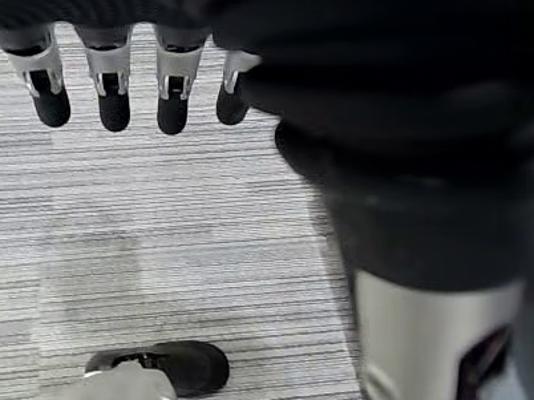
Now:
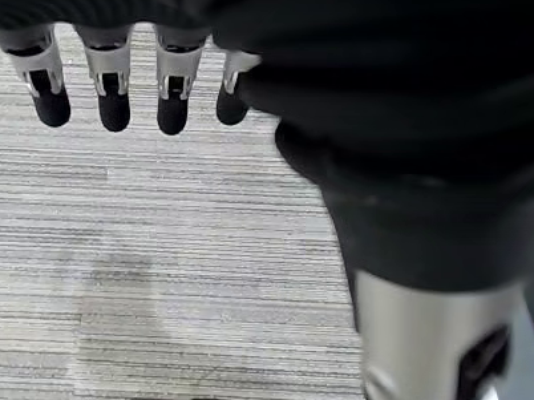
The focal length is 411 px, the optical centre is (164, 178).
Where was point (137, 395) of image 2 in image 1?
[103, 348]
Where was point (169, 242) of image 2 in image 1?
[121, 200]
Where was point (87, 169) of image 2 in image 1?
[30, 135]
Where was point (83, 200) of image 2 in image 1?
[29, 167]
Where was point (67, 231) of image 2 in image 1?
[16, 201]
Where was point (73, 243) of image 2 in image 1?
[24, 212]
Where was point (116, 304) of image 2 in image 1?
[74, 266]
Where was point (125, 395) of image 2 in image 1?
[91, 350]
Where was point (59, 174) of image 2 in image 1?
[1, 144]
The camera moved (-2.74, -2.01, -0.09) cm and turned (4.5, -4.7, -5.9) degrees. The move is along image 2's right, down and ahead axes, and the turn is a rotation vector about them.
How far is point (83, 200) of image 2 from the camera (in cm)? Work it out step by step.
In image 1: (29, 167)
Lens distortion: small
Without the rotation = (29, 167) rotated by (-4.5, 4.7, 5.9) degrees = (66, 187)
Disparity in x = 66 − 83 = -17 px
Pixels from centre = 66 − 164 = -98 px
Depth = (focal length × move right − pixels from centre × move ahead) / disparity = (411 × (-2.74) − (-98) × (-0.09)) / (-17) = (-1126.14 − 8.82) / (-17) = -1134.96 / (-17) = 66.8 cm
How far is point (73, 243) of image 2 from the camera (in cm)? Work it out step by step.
In image 1: (24, 212)
Lens distortion: small
Without the rotation = (24, 212) rotated by (-4.5, 4.7, 5.9) degrees = (55, 231)
Disparity in x = 55 − 73 = -18 px
Pixels from centre = 55 − 164 = -109 px
Depth = (focal length × move right − pixels from centre × move ahead) / disparity = (411 × (-2.74) − (-109) × (-0.09)) / (-18) = (-1126.14 − 9.81) / (-18) = -1135.95 / (-18) = 63.1 cm
